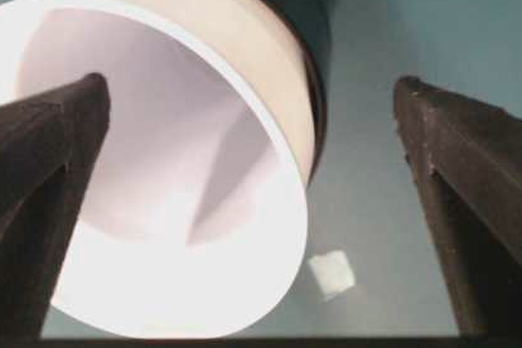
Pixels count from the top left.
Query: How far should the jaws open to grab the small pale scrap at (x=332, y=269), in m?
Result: Maybe 0.012 m.
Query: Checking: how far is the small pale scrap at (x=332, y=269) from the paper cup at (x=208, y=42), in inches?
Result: Estimated: 5.8 in.
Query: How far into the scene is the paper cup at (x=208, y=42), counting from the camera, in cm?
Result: Roughly 13.2 cm.
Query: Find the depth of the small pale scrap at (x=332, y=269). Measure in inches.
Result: The small pale scrap at (x=332, y=269) sits about 10.3 in away.
